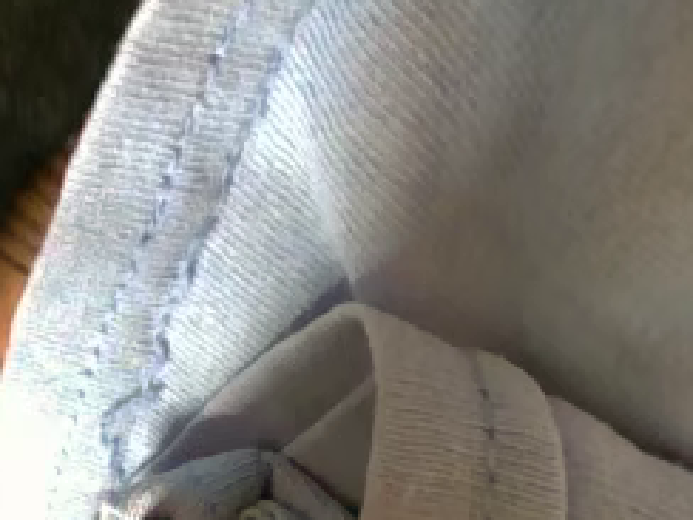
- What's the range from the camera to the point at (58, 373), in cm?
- 9.2 centimeters
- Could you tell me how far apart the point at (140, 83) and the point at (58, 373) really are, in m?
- 0.035 meters
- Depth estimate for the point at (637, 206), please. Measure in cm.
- 7.4 centimeters
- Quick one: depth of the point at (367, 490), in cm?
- 8.0 centimeters
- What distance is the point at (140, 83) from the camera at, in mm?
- 72 millimeters
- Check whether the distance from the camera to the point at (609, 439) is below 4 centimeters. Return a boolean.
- false
